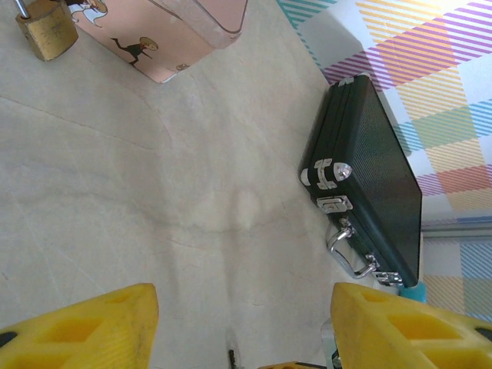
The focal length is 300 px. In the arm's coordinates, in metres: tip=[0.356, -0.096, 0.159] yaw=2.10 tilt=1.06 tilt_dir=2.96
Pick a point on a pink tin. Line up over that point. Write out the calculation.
Pink tin: at (177, 31)
Going straight down, the gripper lands at: (68, 283)
Error right in the picture ≈ 0.020 m
Error up in the picture ≈ 0.156 m
Picture right, in the arm's axes = (cos(yaw), sin(yaw)) = (cos(2.10), sin(2.10)) = (-0.505, 0.863)
Picture up, in the arm's axes = (-sin(yaw), cos(yaw)) = (-0.863, -0.505)
Move = error right · picture right + error up · picture up = 0.020 · (-0.505, 0.863) + 0.156 · (-0.863, -0.505) = (-0.145, -0.062) m
Goal = tip + move = (0.356, -0.096) + (-0.145, -0.062) = (0.211, -0.158) m
Distance to move = √((-0.145)² + (-0.062)²) = 0.158 m
Lined up to begin with (within 0.02 m)? 0.158 ≥ 0.02, so no
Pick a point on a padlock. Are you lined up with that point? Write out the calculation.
Padlock: at (46, 31)
Going straight down, the gripper lands at: (68, 283)
Error right in the picture ≈ -0.040 m
Error up in the picture ≈ 0.142 m
Picture right, in the arm's axes = (cos(yaw), sin(yaw)) = (cos(2.10), sin(2.10)) = (-0.505, 0.863)
Picture up, in the arm's axes = (-sin(yaw), cos(yaw)) = (-0.863, -0.505)
Move = error right · picture right + error up · picture up = -0.040 · (-0.505, 0.863) + 0.142 · (-0.863, -0.505) = (-0.102, -0.106) m
Goal = tip + move = (0.356, -0.096) + (-0.102, -0.106) = (0.254, -0.202) m
Distance to move = √((-0.102)² + (-0.106)²) = 0.147 m
Lined up (within 0.02 m)? 0.147 ≥ 0.02, so no
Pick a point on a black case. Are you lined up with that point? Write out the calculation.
Black case: at (369, 176)
Going straight down, the gripper lands at: (68, 283)
Error right in the picture ≈ 0.313 m
Error up in the picture ≈ 0.122 m
Picture right, in the arm's axes = (cos(yaw), sin(yaw)) = (cos(2.10), sin(2.10)) = (-0.505, 0.863)
Picture up, in the arm's axes = (-sin(yaw), cos(yaw)) = (-0.863, -0.505)
Move = error right · picture right + error up · picture up = 0.313 · (-0.505, 0.863) + 0.122 · (-0.863, -0.505) = (-0.263, 0.209) m
Goal = tip + move = (0.356, -0.096) + (-0.263, 0.209) = (0.093, 0.113) m
Distance to move = √((-0.263)² + 0.209²) = 0.336 m
Lined up (within 0.02 m)? 0.336 ≥ 0.02, so no
